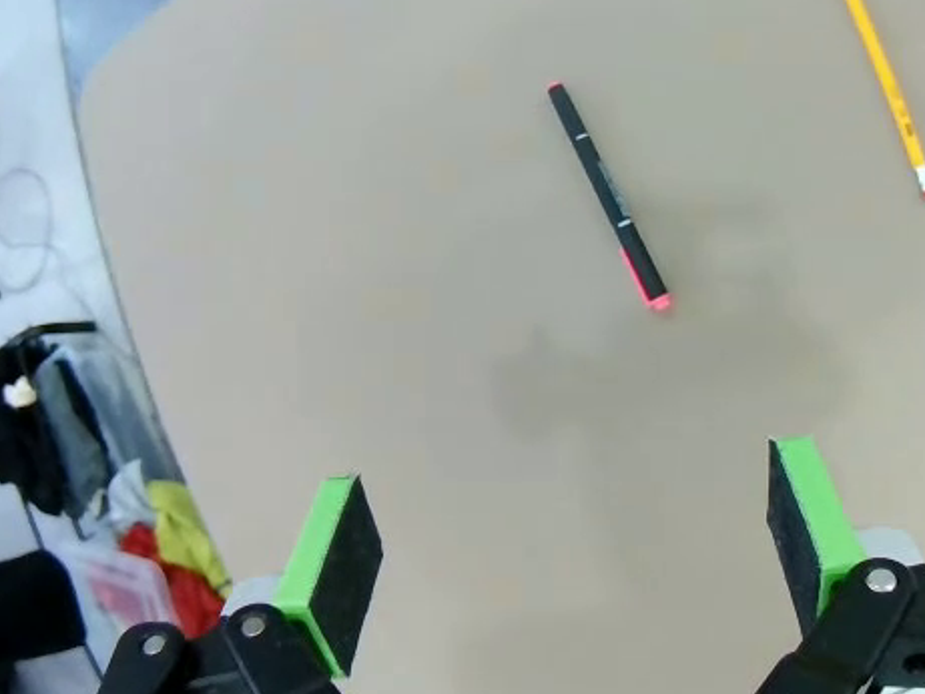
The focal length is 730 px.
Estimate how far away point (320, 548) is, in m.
0.118
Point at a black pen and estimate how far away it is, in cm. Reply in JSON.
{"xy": [612, 195], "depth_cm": 38.2}
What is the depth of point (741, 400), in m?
0.376
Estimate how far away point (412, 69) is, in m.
0.416
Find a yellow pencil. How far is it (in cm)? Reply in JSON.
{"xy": [879, 71], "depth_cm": 35.8}
